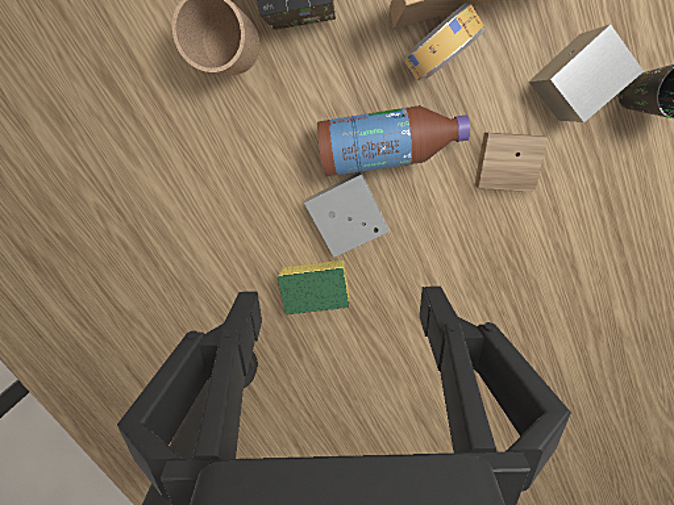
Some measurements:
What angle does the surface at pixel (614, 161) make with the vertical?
About 90 deg.
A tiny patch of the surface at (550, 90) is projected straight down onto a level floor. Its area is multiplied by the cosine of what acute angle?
About 89 deg.
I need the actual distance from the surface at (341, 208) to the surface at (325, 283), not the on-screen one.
About 109 millimetres.
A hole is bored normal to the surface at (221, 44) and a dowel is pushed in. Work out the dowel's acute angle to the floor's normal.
About 0 deg.
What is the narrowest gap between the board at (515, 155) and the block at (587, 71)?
About 26 millimetres.
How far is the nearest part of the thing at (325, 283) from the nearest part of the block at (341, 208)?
About 15 millimetres.
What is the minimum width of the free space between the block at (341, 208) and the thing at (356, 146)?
About 5 millimetres.
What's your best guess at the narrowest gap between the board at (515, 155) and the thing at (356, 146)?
About 30 millimetres.
